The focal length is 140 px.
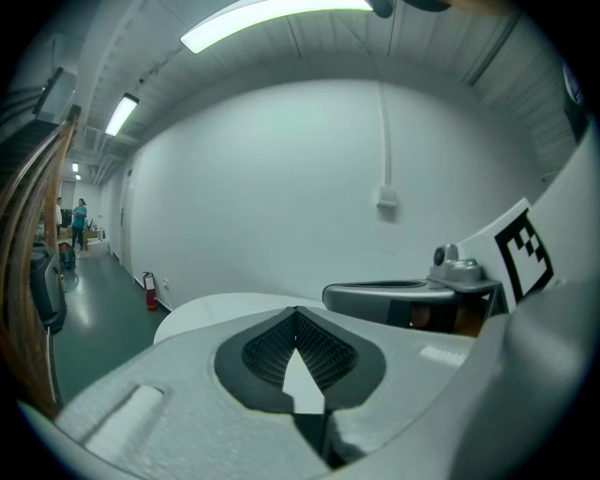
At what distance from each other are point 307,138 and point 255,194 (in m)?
0.453

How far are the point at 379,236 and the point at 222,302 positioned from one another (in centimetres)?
79.4

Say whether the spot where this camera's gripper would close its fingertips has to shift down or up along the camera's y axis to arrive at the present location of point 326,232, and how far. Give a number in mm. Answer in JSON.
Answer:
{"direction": "up", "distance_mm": 82}

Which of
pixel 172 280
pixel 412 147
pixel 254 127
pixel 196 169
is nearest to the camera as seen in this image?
pixel 412 147

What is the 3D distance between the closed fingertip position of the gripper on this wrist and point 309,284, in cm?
67.9

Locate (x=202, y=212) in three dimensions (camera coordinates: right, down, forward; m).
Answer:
(-0.707, -0.193, 0.920)

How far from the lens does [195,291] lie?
991mm

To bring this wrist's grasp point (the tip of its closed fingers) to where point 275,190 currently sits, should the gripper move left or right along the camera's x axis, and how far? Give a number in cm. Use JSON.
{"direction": "left", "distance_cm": 14.2}

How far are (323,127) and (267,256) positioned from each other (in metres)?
0.821

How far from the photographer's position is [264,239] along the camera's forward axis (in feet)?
2.647

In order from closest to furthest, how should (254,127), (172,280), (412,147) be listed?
(412,147) < (254,127) < (172,280)

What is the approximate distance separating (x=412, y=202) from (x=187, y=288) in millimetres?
1742

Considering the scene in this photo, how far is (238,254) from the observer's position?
0.856 meters

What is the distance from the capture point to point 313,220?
0.735 meters

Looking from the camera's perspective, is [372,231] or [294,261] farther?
[294,261]

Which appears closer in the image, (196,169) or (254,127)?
(254,127)

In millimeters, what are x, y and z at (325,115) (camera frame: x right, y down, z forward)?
(162, -733, 679)

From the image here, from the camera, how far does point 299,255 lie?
0.762 m

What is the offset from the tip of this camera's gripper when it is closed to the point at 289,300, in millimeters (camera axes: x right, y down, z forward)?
(-54, 248, 541)

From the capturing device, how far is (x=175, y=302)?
1090mm

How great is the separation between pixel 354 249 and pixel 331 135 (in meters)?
0.647

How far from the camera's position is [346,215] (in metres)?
0.694

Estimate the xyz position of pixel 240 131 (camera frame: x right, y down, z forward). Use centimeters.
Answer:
(-41.1, -75.7, 81.8)

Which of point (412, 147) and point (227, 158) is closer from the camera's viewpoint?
point (412, 147)

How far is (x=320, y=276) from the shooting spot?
0.741 meters

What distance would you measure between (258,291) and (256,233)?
0.357 meters

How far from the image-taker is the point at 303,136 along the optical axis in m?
0.719
